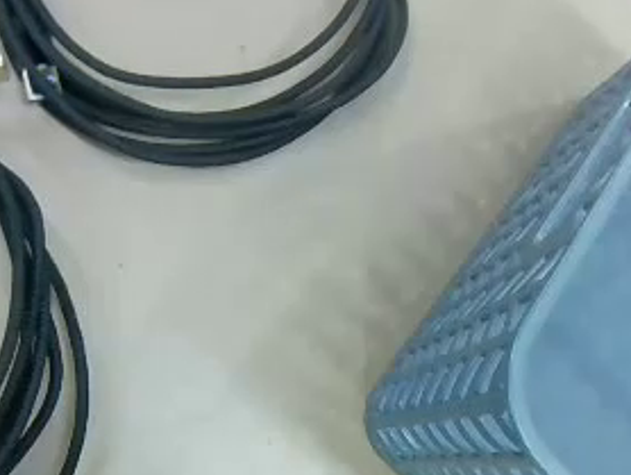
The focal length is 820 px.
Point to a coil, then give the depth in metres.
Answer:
[37,326], 0.249 metres

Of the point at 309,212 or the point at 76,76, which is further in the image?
the point at 309,212

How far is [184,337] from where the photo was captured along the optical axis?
0.926 ft

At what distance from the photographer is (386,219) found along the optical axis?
31.6 centimetres

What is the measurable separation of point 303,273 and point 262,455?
0.068 meters

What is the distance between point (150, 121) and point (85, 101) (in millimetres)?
25

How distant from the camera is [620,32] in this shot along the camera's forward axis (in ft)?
1.244

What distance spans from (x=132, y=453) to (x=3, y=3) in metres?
0.174

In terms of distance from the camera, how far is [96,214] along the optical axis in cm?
28.4

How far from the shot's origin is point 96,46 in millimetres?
301

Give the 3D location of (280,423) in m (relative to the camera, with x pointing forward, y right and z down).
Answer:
(0.284, -0.012, 0.065)

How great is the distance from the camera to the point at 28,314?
9.83 inches

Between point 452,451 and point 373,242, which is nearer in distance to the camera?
point 452,451

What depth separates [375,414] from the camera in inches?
11.12

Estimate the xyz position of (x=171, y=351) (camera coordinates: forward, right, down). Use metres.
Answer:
(0.280, -0.050, 0.039)

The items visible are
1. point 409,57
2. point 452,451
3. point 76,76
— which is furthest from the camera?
point 409,57

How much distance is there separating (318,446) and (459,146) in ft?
0.442

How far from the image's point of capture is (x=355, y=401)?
0.294 metres
